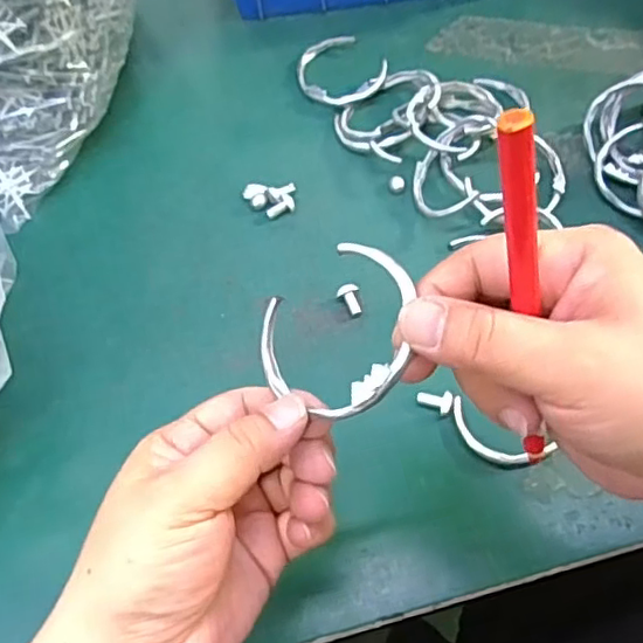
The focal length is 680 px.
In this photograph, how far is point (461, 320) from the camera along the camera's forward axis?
0.679ft

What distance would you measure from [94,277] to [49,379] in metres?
0.067

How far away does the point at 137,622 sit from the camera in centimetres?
21.1

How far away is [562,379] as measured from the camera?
0.193 meters

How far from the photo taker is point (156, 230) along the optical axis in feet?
1.370

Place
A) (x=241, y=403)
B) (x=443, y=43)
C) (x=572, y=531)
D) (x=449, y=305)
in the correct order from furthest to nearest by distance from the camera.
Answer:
(x=443, y=43)
(x=572, y=531)
(x=241, y=403)
(x=449, y=305)

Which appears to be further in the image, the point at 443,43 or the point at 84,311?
the point at 443,43

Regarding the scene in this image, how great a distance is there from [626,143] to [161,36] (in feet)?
1.105

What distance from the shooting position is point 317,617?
12.14 inches

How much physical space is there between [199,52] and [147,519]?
386 mm

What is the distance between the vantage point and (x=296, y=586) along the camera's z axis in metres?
0.318

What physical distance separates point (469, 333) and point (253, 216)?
23.9cm

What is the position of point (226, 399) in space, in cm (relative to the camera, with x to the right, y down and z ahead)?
(-3.7, 3.0, 26.1)

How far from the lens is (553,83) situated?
1.478ft

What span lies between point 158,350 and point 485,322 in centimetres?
22.6

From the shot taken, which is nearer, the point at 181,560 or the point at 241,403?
the point at 181,560

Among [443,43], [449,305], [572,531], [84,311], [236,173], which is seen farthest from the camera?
[443,43]

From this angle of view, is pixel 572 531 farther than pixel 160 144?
No

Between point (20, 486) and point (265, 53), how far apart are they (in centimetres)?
33.2

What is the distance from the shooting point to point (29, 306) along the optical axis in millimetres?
399

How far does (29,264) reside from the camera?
41.3 centimetres

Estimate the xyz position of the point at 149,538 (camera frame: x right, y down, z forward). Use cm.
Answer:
(-5.4, 6.7, 21.1)

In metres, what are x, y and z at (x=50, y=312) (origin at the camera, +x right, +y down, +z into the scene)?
(-0.157, -0.005, 0.395)
